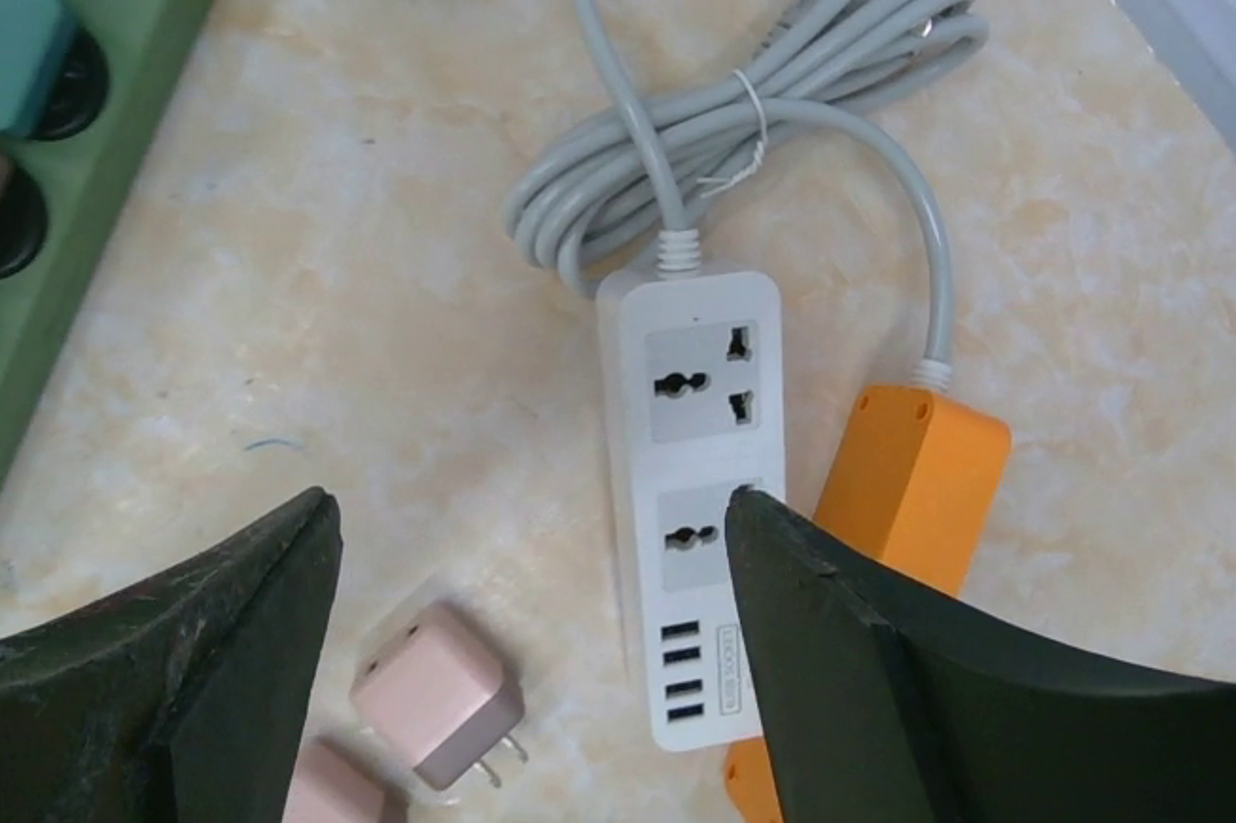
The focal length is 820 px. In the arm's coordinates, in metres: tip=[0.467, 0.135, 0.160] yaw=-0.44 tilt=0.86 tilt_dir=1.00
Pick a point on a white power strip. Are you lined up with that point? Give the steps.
White power strip: pixel (691, 330)
Spot straight below the gripper: (486, 442)
Gap right in the image ~ 0.055 m
Gap up in the image ~ 0.037 m
Image right, in the arm's axes = (cos(yaw), sin(yaw)) = (cos(-0.44), sin(-0.44)) = (0.905, -0.426)
Image up, in the arm's axes = (-sin(yaw), cos(yaw)) = (0.426, 0.905)
Move = gap right * image right + gap up * image up = 0.055 * (0.905, -0.426) + 0.037 * (0.426, 0.905) = (0.066, 0.010) m
Target = tip + move = (0.467, 0.135) + (0.066, 0.010) = (0.533, 0.145) m
Distance to move = sqrt(0.066**2 + 0.010**2) = 0.067 m
Lined up (within 0.02 m)? 0.067 >= 0.02, so no
